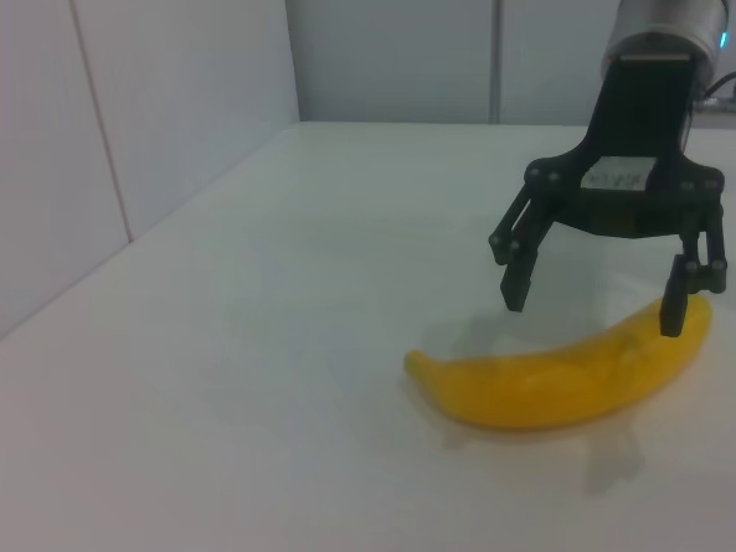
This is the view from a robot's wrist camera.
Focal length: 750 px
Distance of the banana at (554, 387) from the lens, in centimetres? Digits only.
38.1

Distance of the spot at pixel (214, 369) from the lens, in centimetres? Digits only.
45.8

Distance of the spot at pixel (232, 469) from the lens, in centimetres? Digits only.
37.7

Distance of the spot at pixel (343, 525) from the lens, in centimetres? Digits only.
33.9

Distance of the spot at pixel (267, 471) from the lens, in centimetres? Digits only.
37.4

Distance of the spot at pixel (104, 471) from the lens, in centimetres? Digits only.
38.4

